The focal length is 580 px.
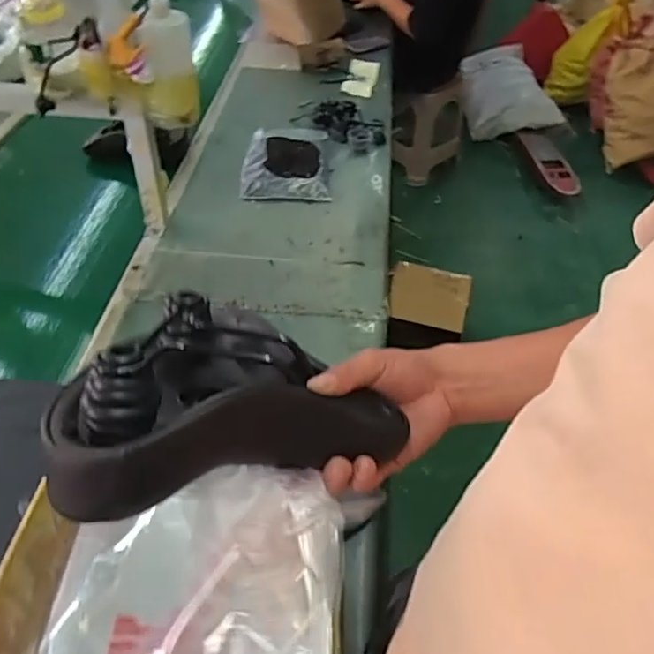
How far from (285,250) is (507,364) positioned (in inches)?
32.69

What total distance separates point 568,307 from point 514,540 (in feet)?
6.785

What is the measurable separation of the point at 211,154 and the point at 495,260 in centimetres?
131.4

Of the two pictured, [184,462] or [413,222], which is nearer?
[184,462]

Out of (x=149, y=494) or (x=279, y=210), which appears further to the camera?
(x=279, y=210)

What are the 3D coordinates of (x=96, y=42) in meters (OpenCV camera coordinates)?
(-0.430, -0.532, 1.054)

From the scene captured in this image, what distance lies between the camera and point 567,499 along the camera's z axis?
27.5cm

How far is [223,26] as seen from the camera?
203.3cm

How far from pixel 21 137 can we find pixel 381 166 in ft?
3.729

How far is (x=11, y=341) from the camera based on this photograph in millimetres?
1548

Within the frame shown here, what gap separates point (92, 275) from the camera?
62.83 inches

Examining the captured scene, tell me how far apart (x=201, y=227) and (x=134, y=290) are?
0.211 meters

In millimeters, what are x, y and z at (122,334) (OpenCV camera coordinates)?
(-389, 11, 1111)

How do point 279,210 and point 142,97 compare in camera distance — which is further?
point 279,210

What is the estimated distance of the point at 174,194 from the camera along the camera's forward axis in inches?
58.52

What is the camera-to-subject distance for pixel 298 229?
130.5cm

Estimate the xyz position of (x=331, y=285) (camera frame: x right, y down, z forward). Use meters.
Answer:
(0.008, -0.088, 1.177)

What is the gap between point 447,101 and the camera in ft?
8.297

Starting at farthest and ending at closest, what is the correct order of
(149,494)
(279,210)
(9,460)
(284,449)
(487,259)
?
(487,259)
(279,210)
(9,460)
(284,449)
(149,494)

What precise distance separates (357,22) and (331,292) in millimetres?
1474

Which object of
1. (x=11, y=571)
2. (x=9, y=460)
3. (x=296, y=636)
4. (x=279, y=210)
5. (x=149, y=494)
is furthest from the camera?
(x=279, y=210)

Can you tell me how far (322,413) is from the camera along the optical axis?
0.421m

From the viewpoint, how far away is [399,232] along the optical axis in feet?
7.749
